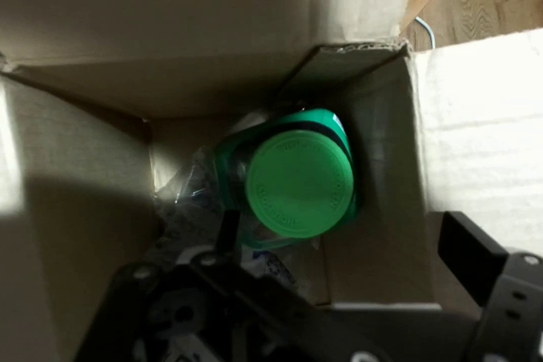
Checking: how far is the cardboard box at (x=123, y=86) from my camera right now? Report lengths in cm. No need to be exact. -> 19 centimeters
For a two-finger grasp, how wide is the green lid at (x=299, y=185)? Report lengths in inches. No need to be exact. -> 2 inches
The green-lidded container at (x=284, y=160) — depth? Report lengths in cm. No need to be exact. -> 19 centimeters
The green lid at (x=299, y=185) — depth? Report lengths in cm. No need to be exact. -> 19 centimeters
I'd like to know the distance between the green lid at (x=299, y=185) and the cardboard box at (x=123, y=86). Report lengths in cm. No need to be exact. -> 11 centimeters
